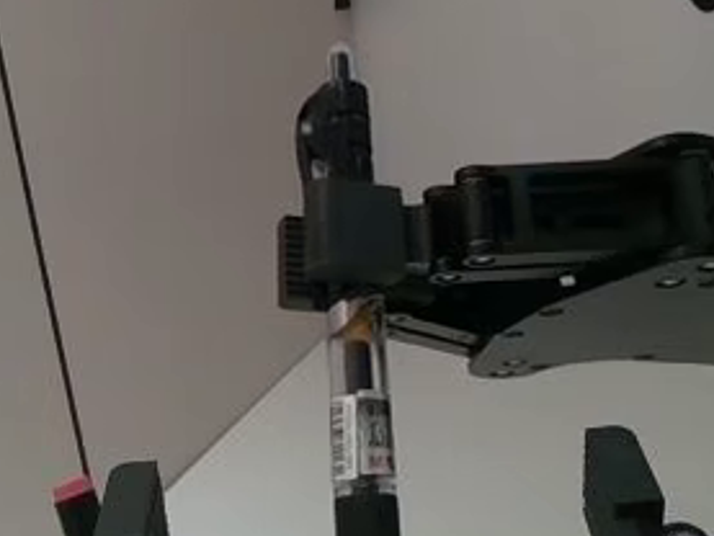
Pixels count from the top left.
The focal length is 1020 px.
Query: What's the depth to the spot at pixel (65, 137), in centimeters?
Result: around 53.4 cm
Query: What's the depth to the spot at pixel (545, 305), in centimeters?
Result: around 21.1 cm
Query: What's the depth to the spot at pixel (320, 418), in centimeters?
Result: around 69.7 cm
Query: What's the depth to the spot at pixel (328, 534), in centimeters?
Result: around 56.8 cm
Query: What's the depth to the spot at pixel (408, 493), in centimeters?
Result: around 59.1 cm
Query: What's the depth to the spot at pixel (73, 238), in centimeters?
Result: around 54.4 cm
